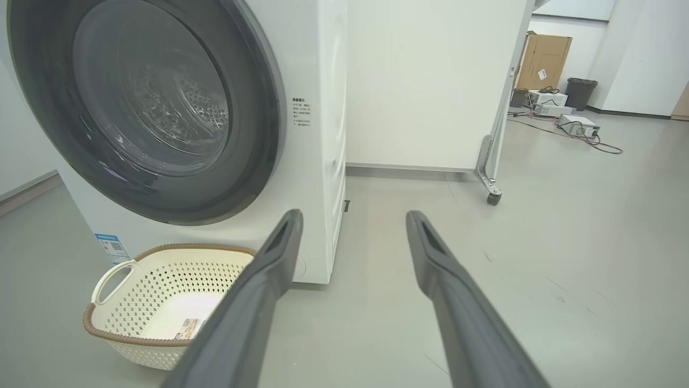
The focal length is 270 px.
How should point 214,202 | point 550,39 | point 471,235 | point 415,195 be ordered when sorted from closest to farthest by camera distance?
point 214,202 → point 471,235 → point 415,195 → point 550,39

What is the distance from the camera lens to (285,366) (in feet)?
1.59

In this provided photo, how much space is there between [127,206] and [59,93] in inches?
7.67

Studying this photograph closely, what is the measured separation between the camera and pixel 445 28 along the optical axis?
2.718 ft

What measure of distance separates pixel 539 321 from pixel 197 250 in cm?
75.8

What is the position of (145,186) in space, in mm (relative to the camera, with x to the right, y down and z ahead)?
(-337, -12, 449)

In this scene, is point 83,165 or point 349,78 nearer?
point 83,165

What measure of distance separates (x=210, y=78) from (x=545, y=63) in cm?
291.2

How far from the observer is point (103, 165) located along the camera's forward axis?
423 millimetres

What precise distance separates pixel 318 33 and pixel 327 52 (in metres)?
0.06

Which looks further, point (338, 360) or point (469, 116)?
point (469, 116)

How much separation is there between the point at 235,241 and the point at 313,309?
0.23 meters

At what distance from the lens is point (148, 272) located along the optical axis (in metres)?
0.54

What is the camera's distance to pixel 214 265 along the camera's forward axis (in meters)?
0.58

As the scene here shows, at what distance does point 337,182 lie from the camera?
0.66m

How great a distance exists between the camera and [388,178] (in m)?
1.13

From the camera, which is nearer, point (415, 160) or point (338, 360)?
point (338, 360)

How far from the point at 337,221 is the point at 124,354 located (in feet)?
1.66

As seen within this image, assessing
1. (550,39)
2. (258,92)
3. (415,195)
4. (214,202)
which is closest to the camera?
(258,92)

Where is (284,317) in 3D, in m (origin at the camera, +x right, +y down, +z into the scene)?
(-0.124, 0.267, 0.570)

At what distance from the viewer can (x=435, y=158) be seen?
1056 millimetres

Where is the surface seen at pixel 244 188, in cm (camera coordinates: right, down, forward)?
(-16.1, -0.8, 43.7)

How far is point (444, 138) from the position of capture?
39.94 inches
